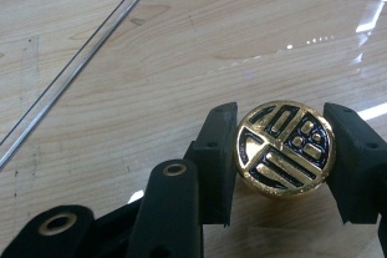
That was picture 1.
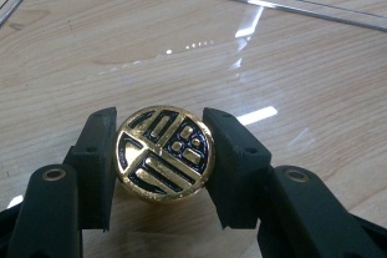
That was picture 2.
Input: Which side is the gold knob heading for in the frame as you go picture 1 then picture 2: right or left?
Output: Left
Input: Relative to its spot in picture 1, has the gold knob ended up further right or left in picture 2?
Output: Left
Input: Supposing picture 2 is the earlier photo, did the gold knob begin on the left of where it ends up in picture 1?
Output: Yes
